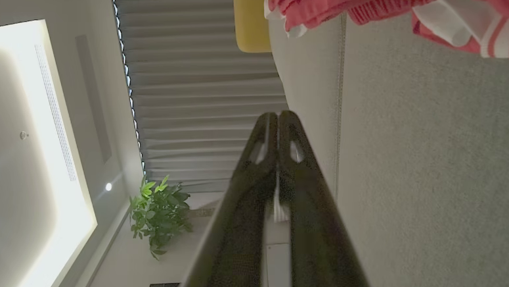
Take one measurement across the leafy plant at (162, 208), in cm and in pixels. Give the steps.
Actual span ≈ 73.2 cm
Opposite edges: (132, 233), (183, 192)
Apparent span = √((183 - 132)² + (233 - 192)²) = 65 px
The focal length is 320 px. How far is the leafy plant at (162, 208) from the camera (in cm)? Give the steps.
Distance = focal length × actual span / apparent span = 320 × 73.2 / 65 = 360.4 cm
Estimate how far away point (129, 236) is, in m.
3.755
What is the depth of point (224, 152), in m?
4.382
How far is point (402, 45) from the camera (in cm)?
24.0
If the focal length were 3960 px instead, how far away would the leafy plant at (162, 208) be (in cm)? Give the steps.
Distance = focal length × actual span / apparent span = 3960 × 73.2 / 65 = 4459.6 cm
